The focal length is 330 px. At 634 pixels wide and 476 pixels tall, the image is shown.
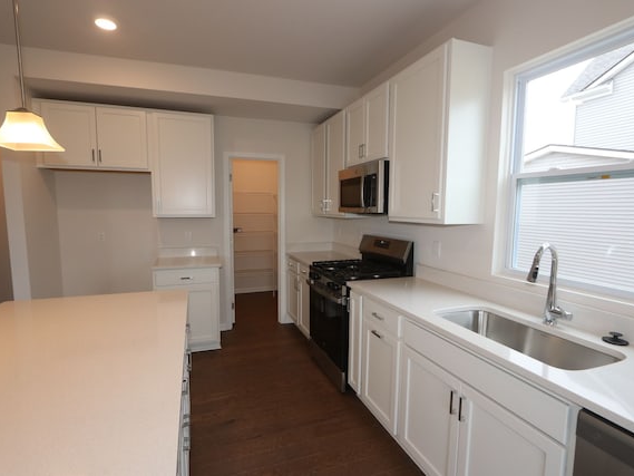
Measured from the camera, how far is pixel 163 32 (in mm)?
2428

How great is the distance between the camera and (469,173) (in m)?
2.01

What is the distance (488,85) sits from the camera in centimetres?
201

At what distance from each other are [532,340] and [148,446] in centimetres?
171

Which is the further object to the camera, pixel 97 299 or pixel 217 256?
pixel 217 256

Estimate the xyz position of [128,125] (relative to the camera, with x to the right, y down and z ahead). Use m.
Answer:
(-1.80, -1.08, 3.17)

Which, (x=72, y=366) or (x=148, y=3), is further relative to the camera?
(x=148, y=3)

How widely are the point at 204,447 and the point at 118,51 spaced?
3050 mm

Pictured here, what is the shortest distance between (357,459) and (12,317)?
2.02 m

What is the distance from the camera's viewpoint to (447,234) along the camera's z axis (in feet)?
7.82

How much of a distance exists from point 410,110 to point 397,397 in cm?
181

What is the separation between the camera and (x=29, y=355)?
127cm

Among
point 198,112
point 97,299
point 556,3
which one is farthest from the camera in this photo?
point 198,112

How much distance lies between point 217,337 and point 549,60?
3416 millimetres

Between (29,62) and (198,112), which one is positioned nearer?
(29,62)

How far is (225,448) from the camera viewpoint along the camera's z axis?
6.71 ft

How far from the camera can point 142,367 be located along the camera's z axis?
118cm

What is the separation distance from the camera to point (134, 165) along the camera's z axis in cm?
322

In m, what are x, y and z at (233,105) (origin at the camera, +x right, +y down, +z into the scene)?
(-0.85, -1.36, 3.39)

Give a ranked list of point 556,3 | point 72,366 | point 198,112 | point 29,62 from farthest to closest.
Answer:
point 198,112 > point 29,62 > point 556,3 > point 72,366

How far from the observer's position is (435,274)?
98.0 inches

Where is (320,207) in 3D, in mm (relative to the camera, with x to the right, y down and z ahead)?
(40, -349, 3840)

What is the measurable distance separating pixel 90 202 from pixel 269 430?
307 cm
